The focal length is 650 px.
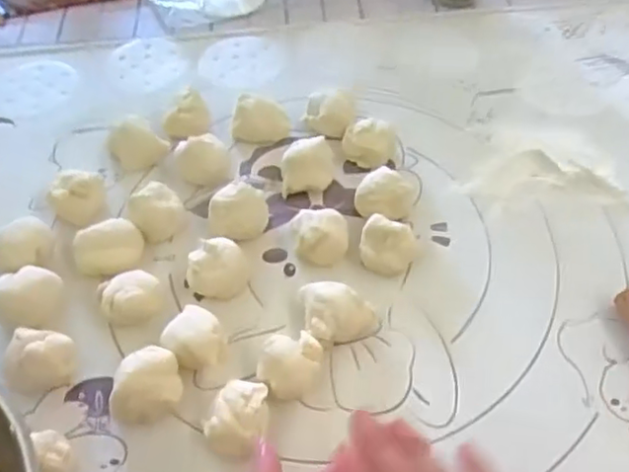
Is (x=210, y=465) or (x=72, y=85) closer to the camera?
(x=210, y=465)

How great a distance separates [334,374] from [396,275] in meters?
0.094

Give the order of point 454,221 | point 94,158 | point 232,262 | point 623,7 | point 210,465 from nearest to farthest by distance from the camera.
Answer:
point 210,465 → point 232,262 → point 454,221 → point 94,158 → point 623,7

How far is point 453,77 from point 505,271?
8.91 inches

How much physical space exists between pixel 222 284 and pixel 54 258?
14.1cm

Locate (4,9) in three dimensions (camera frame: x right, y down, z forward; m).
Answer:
(-0.341, -0.250, 0.711)

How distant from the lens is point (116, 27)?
69.4 centimetres

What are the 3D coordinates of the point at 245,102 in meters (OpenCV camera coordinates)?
(-0.061, -0.118, 0.571)

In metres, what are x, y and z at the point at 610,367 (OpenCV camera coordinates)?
(0.201, 0.090, 0.438)

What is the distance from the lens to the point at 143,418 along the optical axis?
16.42 inches

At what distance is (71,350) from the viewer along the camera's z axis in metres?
0.439

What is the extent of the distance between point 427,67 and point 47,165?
14.49 inches

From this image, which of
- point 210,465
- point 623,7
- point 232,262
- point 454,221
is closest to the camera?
point 210,465

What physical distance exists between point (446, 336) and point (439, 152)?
0.602 ft

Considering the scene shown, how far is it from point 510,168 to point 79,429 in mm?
391

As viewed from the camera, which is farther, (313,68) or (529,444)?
(313,68)

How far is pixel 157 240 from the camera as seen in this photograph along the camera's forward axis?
1.671ft

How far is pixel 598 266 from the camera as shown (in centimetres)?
48.9

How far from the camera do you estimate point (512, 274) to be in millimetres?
488

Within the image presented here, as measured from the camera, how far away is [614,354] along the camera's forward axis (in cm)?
44.3

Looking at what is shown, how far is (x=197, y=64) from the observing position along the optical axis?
0.657 metres

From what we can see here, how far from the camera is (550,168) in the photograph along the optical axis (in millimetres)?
542
